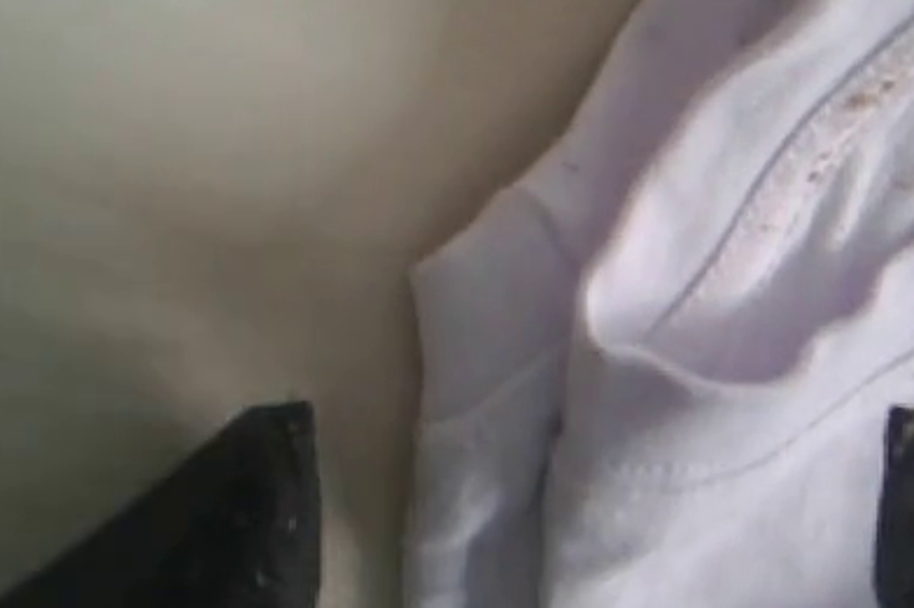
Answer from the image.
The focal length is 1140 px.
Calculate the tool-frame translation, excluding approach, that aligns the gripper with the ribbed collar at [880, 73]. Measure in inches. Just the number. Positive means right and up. [1.2, 1.4]
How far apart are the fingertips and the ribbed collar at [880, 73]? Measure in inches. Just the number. 2.2
